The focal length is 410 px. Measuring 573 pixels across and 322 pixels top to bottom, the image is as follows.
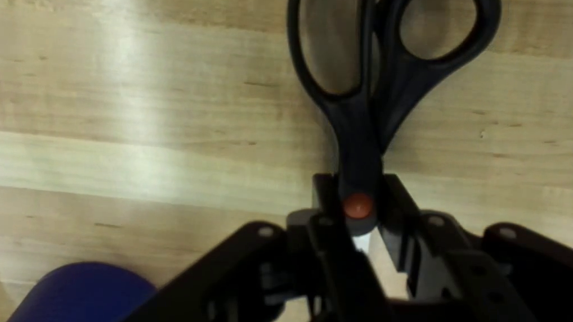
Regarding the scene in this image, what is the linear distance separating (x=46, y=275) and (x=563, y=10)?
25.0 cm

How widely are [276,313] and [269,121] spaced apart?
0.081m

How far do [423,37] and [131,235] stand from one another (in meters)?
0.155

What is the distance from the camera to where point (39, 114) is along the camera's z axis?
17.8cm

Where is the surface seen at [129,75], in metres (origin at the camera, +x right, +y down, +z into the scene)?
(-0.065, -0.036, 0.171)

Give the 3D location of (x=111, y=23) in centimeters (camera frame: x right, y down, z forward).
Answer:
(-7.0, -5.5, 16.4)

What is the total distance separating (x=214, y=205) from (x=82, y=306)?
0.069 metres

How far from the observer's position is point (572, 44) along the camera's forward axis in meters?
0.158

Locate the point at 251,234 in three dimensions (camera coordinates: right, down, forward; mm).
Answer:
(-10, 21, 116)

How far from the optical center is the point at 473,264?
0.323 ft

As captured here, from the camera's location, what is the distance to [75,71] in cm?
17.1

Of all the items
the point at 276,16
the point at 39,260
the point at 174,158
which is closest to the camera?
the point at 276,16

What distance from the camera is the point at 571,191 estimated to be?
177 millimetres

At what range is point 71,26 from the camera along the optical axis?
0.165 m

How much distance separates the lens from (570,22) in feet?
0.510

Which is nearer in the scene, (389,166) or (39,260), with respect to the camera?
(389,166)

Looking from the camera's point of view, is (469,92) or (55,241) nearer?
(469,92)

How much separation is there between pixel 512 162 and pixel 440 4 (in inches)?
2.85

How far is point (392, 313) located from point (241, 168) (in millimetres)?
111

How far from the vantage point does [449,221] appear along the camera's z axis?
127 mm

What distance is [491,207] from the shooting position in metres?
0.181

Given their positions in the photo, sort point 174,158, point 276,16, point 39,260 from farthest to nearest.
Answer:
1. point 39,260
2. point 174,158
3. point 276,16
